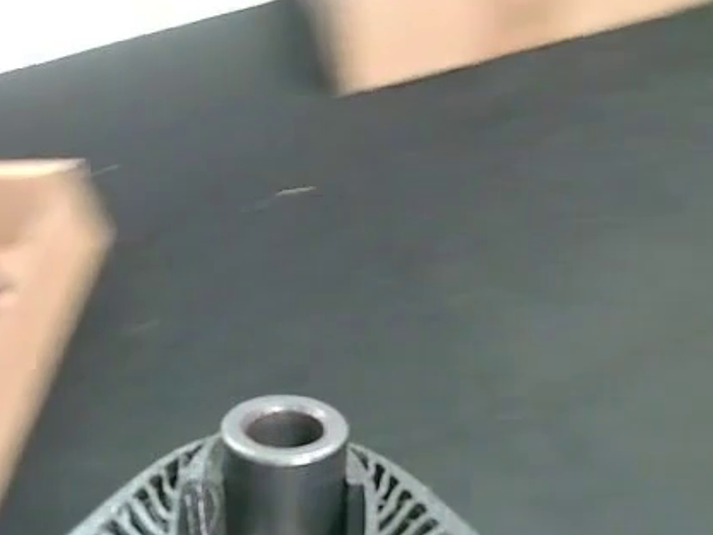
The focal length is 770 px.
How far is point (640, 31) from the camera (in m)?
0.412
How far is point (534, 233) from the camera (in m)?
0.325
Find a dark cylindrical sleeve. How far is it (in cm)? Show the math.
Position in the image: (281, 529)
Opposite edges: (224, 523), (346, 523)
Apparent size = 346 - 224 = 122 px
True size: about 1.9 cm
Depth = focal length * true size / apparent size = 770 * 1.9 / 122 = 12.0 cm
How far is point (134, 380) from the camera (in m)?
0.298
